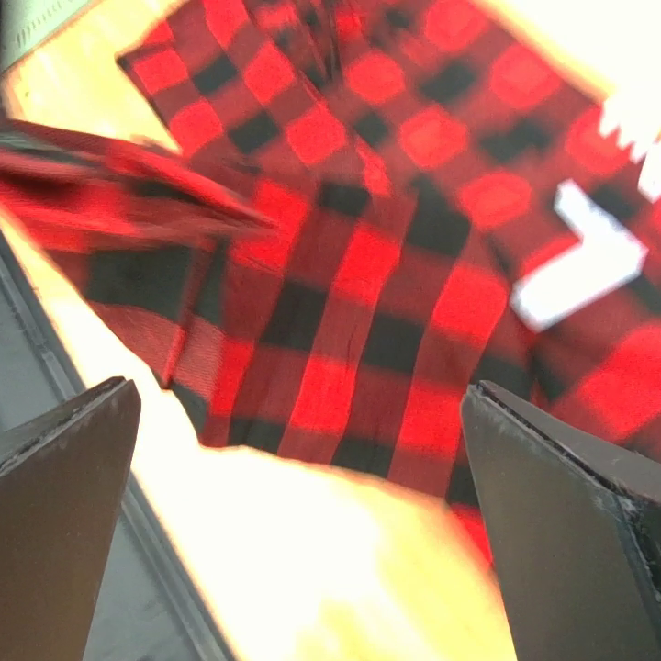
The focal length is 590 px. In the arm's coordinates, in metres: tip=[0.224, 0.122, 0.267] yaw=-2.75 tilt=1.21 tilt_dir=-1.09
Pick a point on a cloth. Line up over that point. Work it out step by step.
Cloth: at (398, 180)
Going straight down, the gripper lands at: (387, 474)
Gap right in the image ~ 0.018 m
Gap up in the image ~ 0.210 m
Image right, in the arm's axes = (cos(yaw), sin(yaw)) = (cos(-2.75), sin(-2.75)) = (-0.924, -0.382)
Image up, in the arm's axes = (-sin(yaw), cos(yaw)) = (0.382, -0.924)
Move = gap right * image right + gap up * image up = 0.018 * (-0.924, -0.382) + 0.210 * (0.382, -0.924) = (0.064, -0.201) m
New position = tip + move = (0.224, 0.122) + (0.064, -0.201) = (0.288, -0.079) m
Distance to move = sqrt(0.064**2 + (-0.201)**2) = 0.211 m
Already lined up (within 0.02 m)? 0.211 >= 0.02, so no
